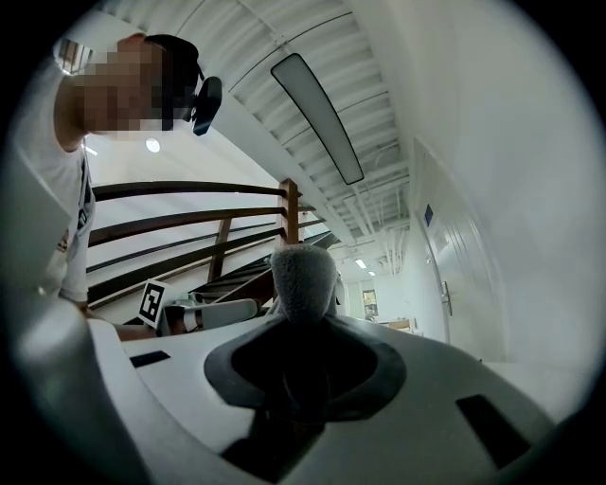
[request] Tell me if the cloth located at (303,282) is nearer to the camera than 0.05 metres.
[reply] no
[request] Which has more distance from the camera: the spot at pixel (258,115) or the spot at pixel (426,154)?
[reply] The spot at pixel (258,115) is more distant.
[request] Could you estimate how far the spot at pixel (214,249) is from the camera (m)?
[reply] Its depth is about 0.690 metres.
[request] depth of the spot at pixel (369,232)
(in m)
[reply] That's 2.676 metres.
